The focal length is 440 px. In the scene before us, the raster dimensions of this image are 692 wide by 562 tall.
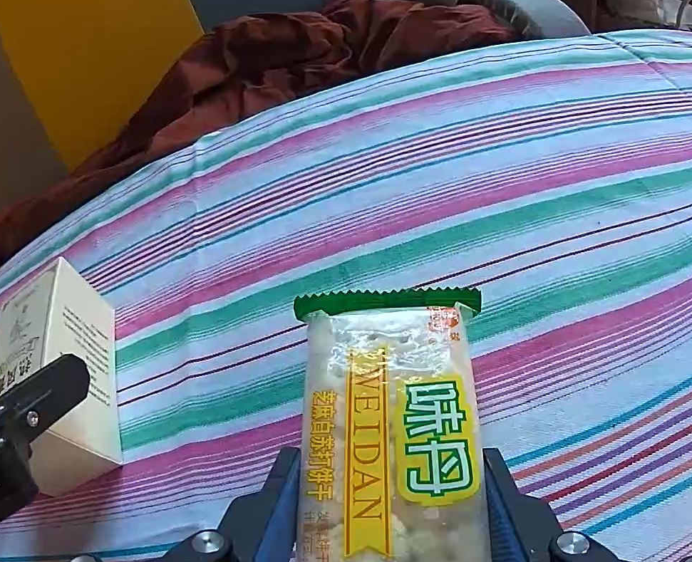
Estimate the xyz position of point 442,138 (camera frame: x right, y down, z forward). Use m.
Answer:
(0.051, -0.079, 0.228)

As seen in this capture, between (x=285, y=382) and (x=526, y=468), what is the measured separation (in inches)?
3.65

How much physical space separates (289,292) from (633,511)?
0.158 m

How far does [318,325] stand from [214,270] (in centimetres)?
9.9

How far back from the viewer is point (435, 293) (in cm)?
13.7

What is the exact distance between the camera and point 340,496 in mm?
96

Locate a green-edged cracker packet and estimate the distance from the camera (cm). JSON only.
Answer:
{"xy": [390, 415], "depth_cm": 11.0}

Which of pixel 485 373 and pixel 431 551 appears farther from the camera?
pixel 485 373

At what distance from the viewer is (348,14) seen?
1.469 ft

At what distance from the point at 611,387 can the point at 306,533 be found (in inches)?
4.25

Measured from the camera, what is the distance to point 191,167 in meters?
0.287

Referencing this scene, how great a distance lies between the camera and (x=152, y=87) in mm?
710

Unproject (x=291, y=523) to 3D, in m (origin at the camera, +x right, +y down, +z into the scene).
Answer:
(-0.014, 0.057, 0.092)

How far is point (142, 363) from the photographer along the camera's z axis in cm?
19.3

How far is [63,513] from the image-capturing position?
0.502 ft

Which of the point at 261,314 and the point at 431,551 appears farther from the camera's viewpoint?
the point at 261,314

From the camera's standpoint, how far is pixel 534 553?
0.064m

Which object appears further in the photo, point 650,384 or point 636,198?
point 636,198
